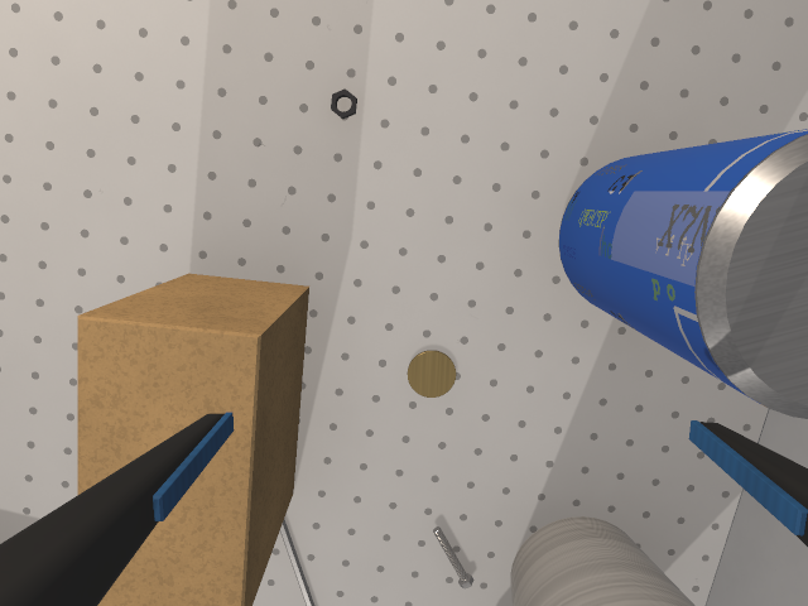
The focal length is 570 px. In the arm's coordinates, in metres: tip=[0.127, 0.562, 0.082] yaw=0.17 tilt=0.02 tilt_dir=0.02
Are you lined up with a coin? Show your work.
Coin: pixel (431, 374)
Going straight down, the gripper lands at: (432, 311)
Offset right in the image ≈ 0.000 m
Offset up in the image ≈ -0.027 m
Image right, in the arm's axes = (cos(yaw), sin(yaw)) = (cos(0.17), sin(0.17)) = (0.986, 0.169)
Image up, in the arm's axes = (-sin(yaw), cos(yaw)) = (-0.169, 0.986)
Move = offset right × image right + offset up × image up = 0.000 × (0.986, 0.169) + (-0.027) × (-0.169, 0.986) = (0.005, -0.027) m
New position = tip + move = (0.127, 0.562) + (0.005, -0.027) = (0.132, 0.535) m
Length of the move = √(0.005² + (-0.027)²) = 0.027 m
Lined up (within 0.02 m)? 0.027 ≥ 0.02, so no
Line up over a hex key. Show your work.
Hex key: pixel (296, 564)
Going straight down, the gripper lands at: (432, 311)
Offset right in the image ≈ -0.061 m
Offset up in the image ≈ -0.120 m
Image right, in the arm's axes = (cos(yaw), sin(yaw)) = (cos(0.17), sin(0.17)) = (0.986, 0.169)
Image up, in the arm's axes = (-sin(yaw), cos(yaw)) = (-0.169, 0.986)
Move = offset right × image right + offset up × image up = -0.061 × (0.986, 0.169) + (-0.120) × (-0.169, 0.986) = (-0.040, -0.129) m
New position = tip + move = (0.127, 0.562) + (-0.040, -0.129) = (0.087, 0.433) m
Length of the move = √((-0.040)² + (-0.129)²) = 0.135 m
Lined up to begin with (within 0.02 m)? 0.135 ≥ 0.02, so no
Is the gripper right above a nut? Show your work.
Nut: pixel (337, 97)
Going straight down, the gripper lands at: (432, 311)
Offset right in the image ≈ -0.039 m
Offset up in the image ≈ 0.087 m
Image right, in the arm's axes = (cos(yaw), sin(yaw)) = (cos(0.17), sin(0.17)) = (0.986, 0.169)
Image up, in the arm's axes = (-sin(yaw), cos(yaw)) = (-0.169, 0.986)
Move = offset right × image right + offset up × image up = -0.039 × (0.986, 0.169) + 0.087 × (-0.169, 0.986) = (-0.053, 0.079) m
New position = tip + move = (0.127, 0.562) + (-0.053, 0.079) = (0.074, 0.641) m
Length of the move = √((-0.053)² + 0.079²) = 0.095 m
Lined up (within 0.02 m)? 0.095 ≥ 0.02, so no
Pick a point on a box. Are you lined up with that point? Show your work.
Box: pixel (173, 383)
Going straight down, the gripper lands at: (432, 311)
Offset right in the image ≈ -0.078 m
Offset up in the image ≈ -0.004 m
Image right, in the arm's axes = (cos(yaw), sin(yaw)) = (cos(0.17), sin(0.17)) = (0.986, 0.169)
Image up, in the arm's axes = (-sin(yaw), cos(yaw)) = (-0.169, 0.986)
Move = offset right × image right + offset up × image up = -0.078 × (0.986, 0.169) + (-0.004) × (-0.169, 0.986) = (-0.076, -0.017) m
New position = tip + move = (0.127, 0.562) + (-0.076, -0.017) = (0.051, 0.545) m
Length of the move = √((-0.076)² + (-0.017)²) = 0.078 m
Lined up (within 0.02 m)? 0.078 ≥ 0.02, so no
